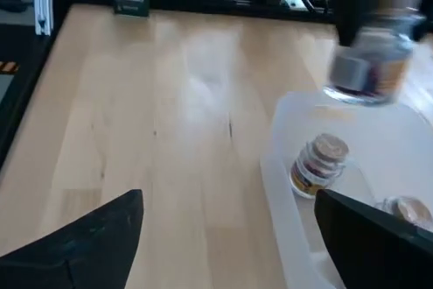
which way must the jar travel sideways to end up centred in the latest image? left
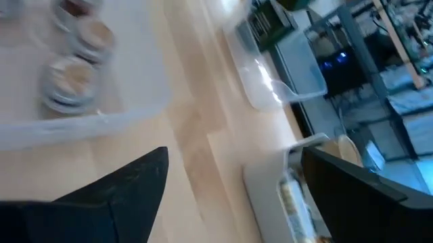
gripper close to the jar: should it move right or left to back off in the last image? right
